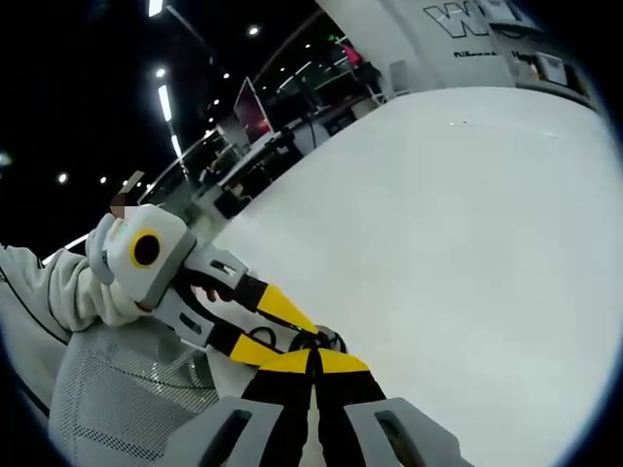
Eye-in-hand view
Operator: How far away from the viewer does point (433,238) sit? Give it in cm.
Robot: That's 16.3 centimeters.
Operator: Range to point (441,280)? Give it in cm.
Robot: About 13.3 centimeters from the camera.
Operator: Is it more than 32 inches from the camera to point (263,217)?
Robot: no
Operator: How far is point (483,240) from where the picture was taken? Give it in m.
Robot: Approximately 0.129 meters.
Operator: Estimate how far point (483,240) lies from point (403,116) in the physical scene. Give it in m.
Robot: Close to 0.548 meters.
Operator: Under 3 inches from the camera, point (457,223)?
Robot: no
